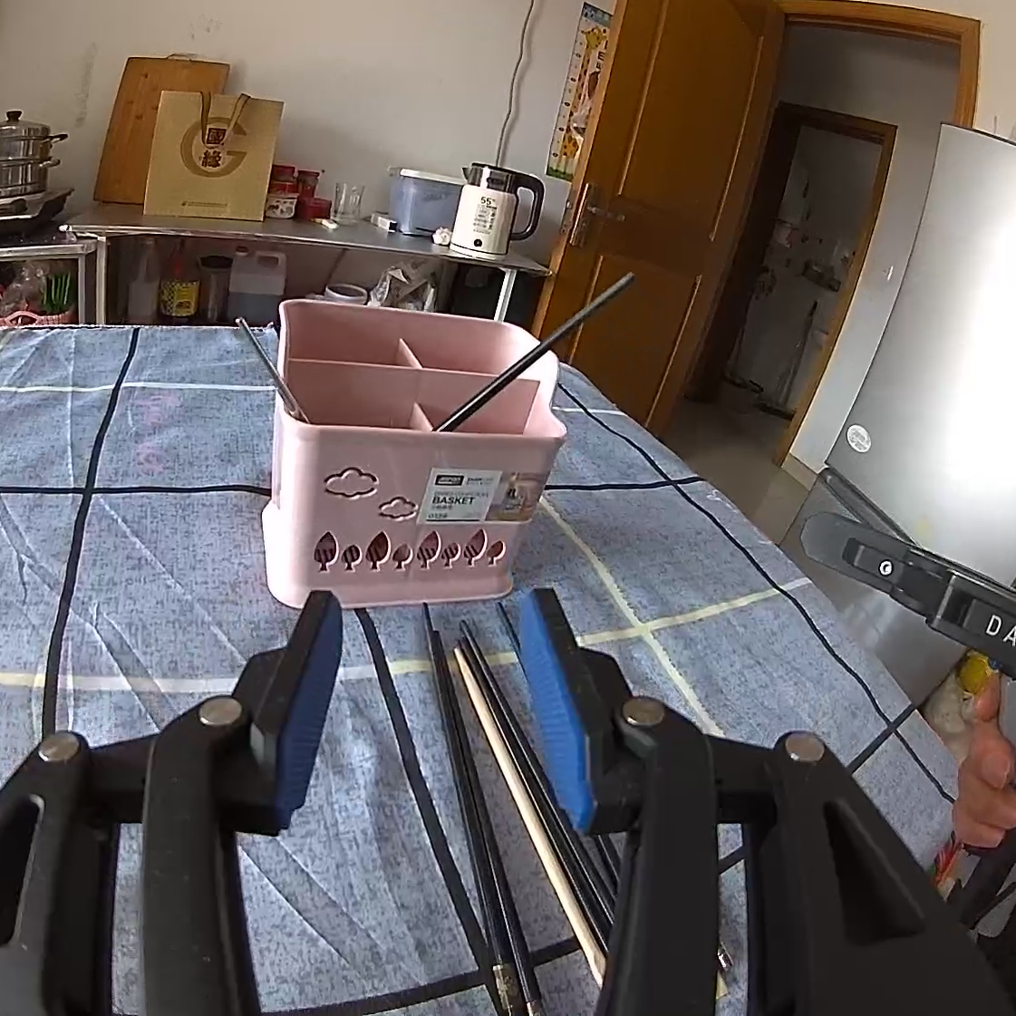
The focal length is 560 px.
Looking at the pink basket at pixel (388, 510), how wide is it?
Around 14.0 centimetres, I'd say.
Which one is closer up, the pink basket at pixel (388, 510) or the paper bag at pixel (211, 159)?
the pink basket
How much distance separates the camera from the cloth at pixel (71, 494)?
About 31.1 centimetres.
